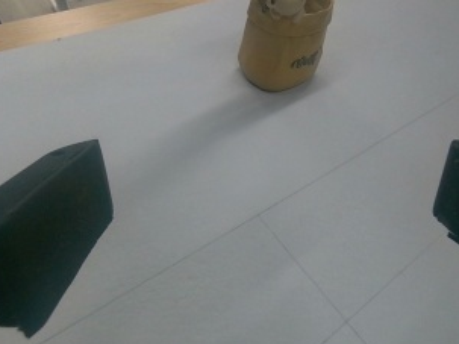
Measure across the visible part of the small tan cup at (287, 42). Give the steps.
Physical size ≈ 7.5 cm
Opposite edges: (244, 33), (321, 50)
Size in the image = sqrt((321 - 244)^2 + (50 - 33)^2) = 79 px
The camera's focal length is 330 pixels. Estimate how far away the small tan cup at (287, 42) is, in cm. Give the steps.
Distance from the camera = focal length * physical size / size in the image = 330 * 7.5 / 79 = 31.3 cm
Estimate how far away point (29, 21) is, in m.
0.406
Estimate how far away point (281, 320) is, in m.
0.201
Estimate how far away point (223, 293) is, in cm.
20.8
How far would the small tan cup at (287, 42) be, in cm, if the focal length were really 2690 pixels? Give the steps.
Distance from the camera = focal length * physical size / size in the image = 2690 * 7.5 / 79 = 255.4 cm
